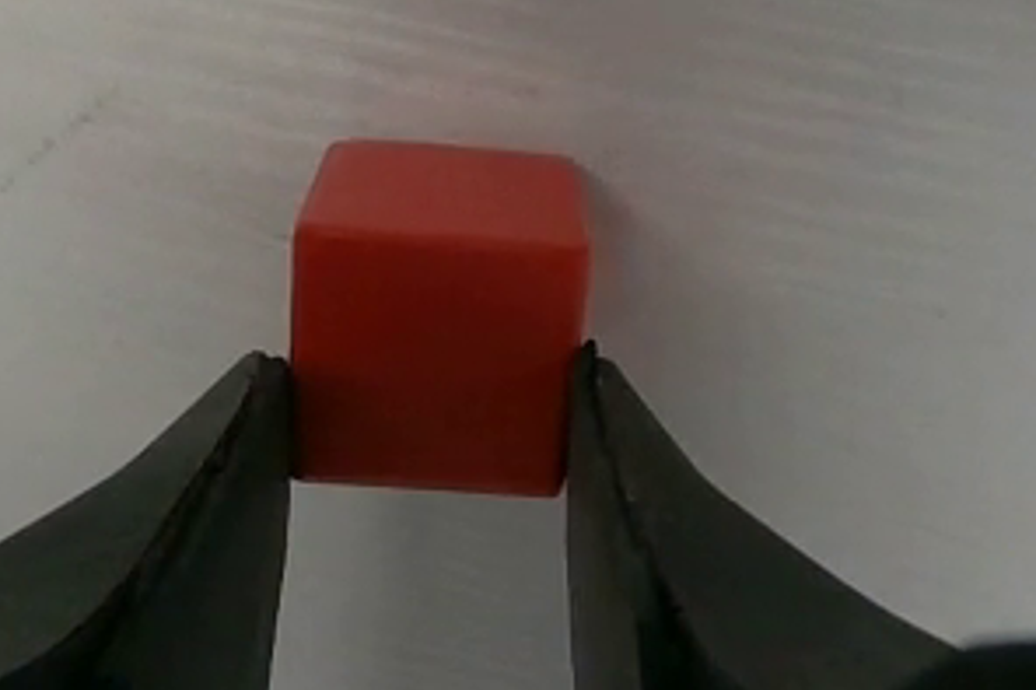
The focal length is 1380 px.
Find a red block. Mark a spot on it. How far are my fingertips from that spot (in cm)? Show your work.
Where the fingertips would meet: at (432, 394), depth: about 14.9 cm
Red block: at (439, 253), depth: about 13.7 cm
Ahead = object depth - fingertip depth = 13.7 - 14.9 = -1.2 cm
Right of the fingertips: about 0.1 cm
Down from the fingertips: about -1.5 cm
Straight-line distance = sqrt(ahead^2 + right^2 + down^2) = sqrt((-1.2)^2 + 0.1^2 + (-1.5)^2) = 1.9 cm
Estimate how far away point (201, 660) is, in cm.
9.5
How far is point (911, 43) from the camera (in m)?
0.155
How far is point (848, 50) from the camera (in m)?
0.156
